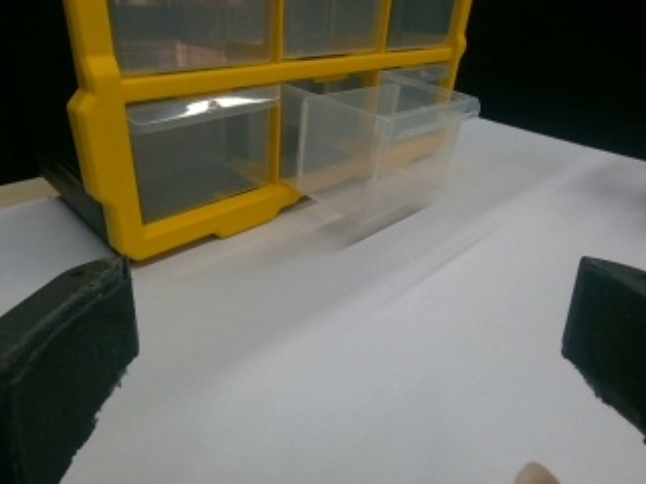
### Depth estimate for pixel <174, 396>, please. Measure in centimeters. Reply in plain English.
From the viewpoint of this photo, pixel <174, 396> is 20.6 cm away.

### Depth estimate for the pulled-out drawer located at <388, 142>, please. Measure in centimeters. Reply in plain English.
From the viewpoint of this photo, the pulled-out drawer located at <388, 142> is 27.9 cm away.

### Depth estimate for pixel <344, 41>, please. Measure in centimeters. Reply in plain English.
From the viewpoint of this photo, pixel <344, 41> is 35.4 cm away.

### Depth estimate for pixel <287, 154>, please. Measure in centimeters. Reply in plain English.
From the viewpoint of this photo, pixel <287, 154> is 34.2 cm away.

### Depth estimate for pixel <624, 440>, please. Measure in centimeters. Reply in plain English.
From the viewpoint of this photo, pixel <624, 440> is 20.9 cm away.

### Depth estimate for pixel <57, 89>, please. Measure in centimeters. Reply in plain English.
From the viewpoint of this photo, pixel <57, 89> is 26.8 cm away.

